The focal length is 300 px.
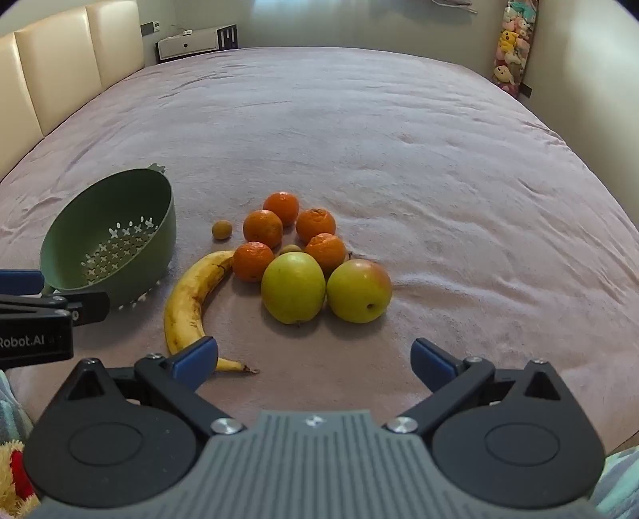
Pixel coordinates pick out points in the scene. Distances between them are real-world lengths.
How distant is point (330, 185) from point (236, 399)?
1.038 feet

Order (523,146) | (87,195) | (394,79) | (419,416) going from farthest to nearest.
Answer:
(394,79), (523,146), (87,195), (419,416)

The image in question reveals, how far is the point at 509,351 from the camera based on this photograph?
261 mm

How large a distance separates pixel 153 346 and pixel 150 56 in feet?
6.96

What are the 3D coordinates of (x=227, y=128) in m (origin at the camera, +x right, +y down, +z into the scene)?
(-0.190, -0.303, 0.574)

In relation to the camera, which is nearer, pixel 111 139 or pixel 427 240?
pixel 427 240

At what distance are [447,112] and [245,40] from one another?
1899 millimetres

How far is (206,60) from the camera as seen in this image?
1.13 m

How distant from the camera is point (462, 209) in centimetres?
39.8

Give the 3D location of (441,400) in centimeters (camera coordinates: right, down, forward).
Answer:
(3.2, 3.3, 6.6)

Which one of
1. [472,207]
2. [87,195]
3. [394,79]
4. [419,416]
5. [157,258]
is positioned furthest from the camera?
[394,79]

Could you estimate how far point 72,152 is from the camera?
586 mm

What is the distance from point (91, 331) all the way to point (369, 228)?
1.203 feet

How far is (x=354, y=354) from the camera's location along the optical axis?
26.8 centimetres

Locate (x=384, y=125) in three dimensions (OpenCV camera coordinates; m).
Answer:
(0.146, -0.306, 0.572)

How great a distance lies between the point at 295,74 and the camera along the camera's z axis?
851mm

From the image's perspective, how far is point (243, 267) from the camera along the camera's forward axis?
303 mm

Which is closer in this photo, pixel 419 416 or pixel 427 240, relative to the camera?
pixel 419 416

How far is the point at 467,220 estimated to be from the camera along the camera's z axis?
38.3 cm

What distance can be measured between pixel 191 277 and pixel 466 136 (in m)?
0.63

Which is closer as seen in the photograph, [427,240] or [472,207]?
[427,240]

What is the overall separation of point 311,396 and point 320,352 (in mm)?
43

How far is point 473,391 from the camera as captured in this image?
0.07 metres
